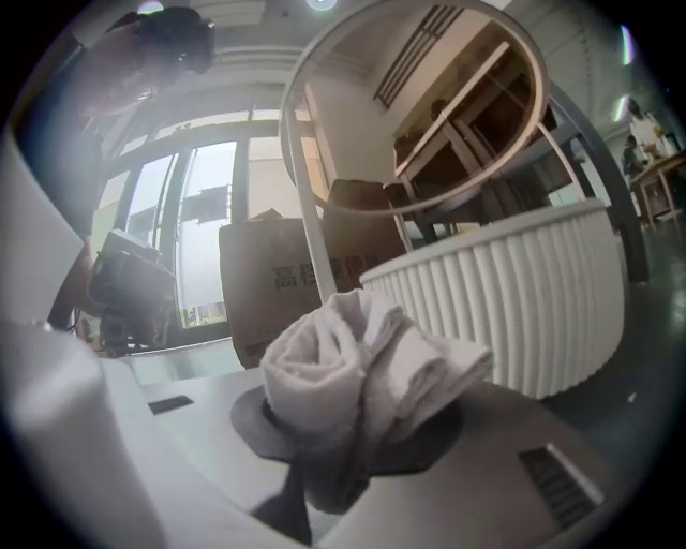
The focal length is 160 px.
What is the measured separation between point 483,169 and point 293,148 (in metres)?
0.600

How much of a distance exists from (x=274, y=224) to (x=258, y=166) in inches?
69.75

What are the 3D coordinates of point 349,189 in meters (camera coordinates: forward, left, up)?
(0.688, -0.015, 0.390)

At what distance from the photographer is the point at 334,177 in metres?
1.593

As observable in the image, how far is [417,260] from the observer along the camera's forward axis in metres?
0.134

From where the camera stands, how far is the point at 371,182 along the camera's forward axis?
2.464 ft

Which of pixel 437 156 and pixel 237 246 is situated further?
pixel 437 156

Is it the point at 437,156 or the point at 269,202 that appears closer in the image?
the point at 437,156

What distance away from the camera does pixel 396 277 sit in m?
0.164

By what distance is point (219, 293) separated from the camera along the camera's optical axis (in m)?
1.225

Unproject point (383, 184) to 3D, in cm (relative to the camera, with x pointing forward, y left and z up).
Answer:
(78.2, -19.3, 47.5)

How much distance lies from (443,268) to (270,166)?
2.263 meters

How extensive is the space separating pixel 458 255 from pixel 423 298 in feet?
0.173

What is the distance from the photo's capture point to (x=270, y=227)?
1.669 ft

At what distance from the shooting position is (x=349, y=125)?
179.8 centimetres

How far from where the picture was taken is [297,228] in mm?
545

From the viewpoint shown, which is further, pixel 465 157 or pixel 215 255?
pixel 215 255
